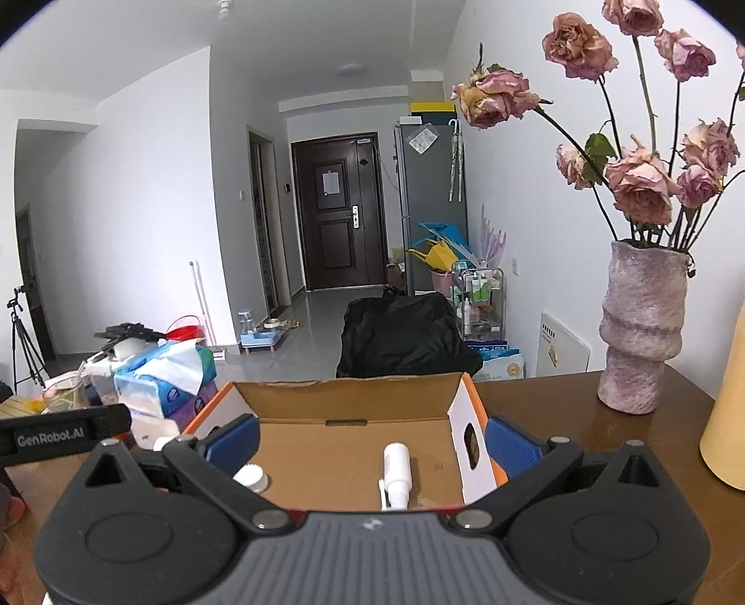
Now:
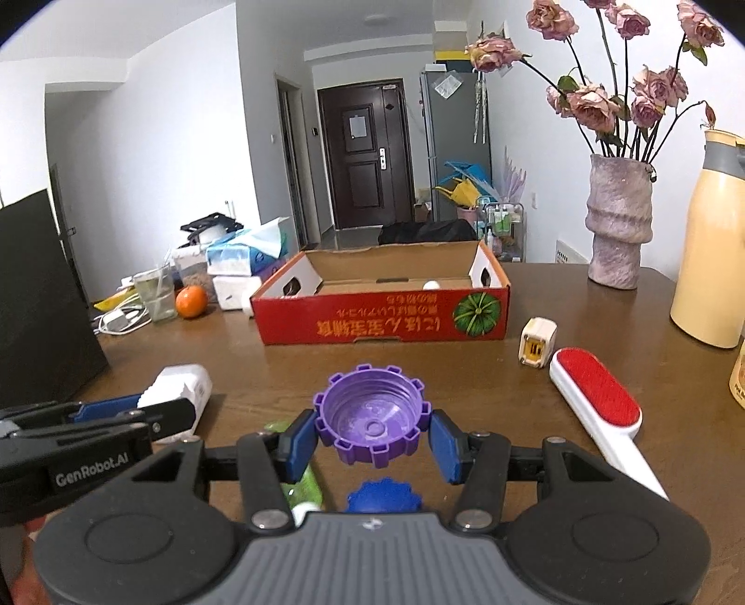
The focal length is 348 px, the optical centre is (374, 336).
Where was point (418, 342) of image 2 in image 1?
hidden
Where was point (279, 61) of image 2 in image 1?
[252, 112]
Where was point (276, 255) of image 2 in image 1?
[195, 389]
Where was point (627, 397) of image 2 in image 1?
out of view
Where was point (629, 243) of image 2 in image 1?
[656, 361]
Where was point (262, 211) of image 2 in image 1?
[227, 274]
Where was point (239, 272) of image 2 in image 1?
[150, 411]
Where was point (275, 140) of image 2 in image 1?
[245, 197]
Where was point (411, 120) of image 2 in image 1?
[385, 177]
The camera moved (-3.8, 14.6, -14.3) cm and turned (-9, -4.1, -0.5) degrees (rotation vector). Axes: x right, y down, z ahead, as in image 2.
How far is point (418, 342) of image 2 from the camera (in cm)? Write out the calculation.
Same point in image 1: hidden, so can't triangulate
Depth by eye ≈ 43.3 cm
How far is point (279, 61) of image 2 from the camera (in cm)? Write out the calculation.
Same point in image 1: (252, 112)
Lens distortion: too large to triangulate
Depth by eye ≈ 276.5 cm
